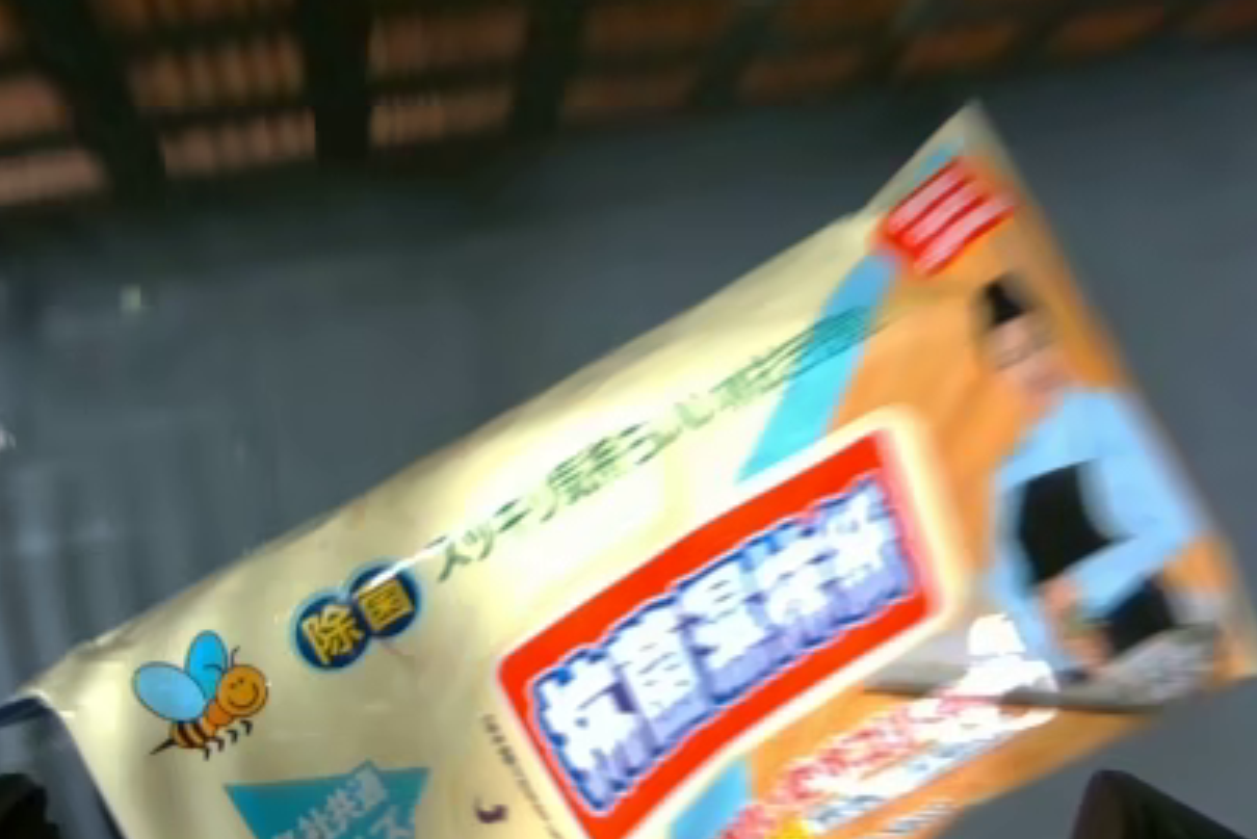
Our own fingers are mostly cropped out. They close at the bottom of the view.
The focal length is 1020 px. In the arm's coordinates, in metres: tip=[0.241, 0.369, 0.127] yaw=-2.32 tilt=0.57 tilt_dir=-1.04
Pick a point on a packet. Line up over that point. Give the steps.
Packet: at (534, 746)
Going straight down, the gripper lands at: (483, 716)
Offset right in the image ≈ 0.009 m
Offset up in the image ≈ -0.005 m
Image right, in the arm's axes = (cos(yaw), sin(yaw)) = (cos(-2.32), sin(-2.32)) = (-0.681, -0.732)
Image up, in the arm's axes = (-sin(yaw), cos(yaw)) = (0.732, -0.681)
Move = offset right × image right + offset up × image up = 0.009 × (-0.681, -0.732) + (-0.005) × (0.732, -0.681) = (-0.010, -0.003) m
New position = tip + move = (0.241, 0.369) + (-0.010, -0.003) = (0.231, 0.366) m
Distance to move = √((-0.010)² + (-0.003)²) = 0.010 m
Lined up to begin with (within 0.02 m)? 0.010 < 0.02, so yes
